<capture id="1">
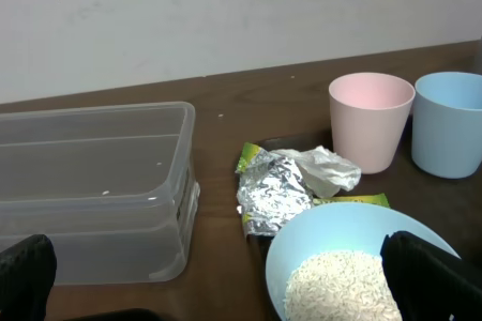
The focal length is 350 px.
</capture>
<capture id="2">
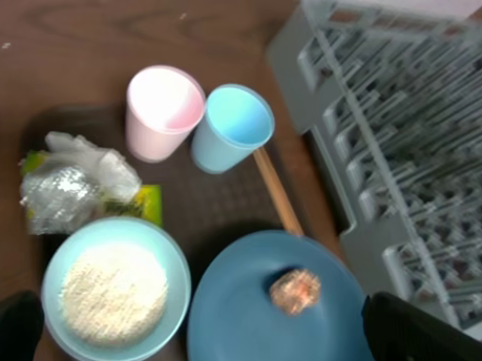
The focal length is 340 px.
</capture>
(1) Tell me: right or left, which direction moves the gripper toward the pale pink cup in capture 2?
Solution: Left
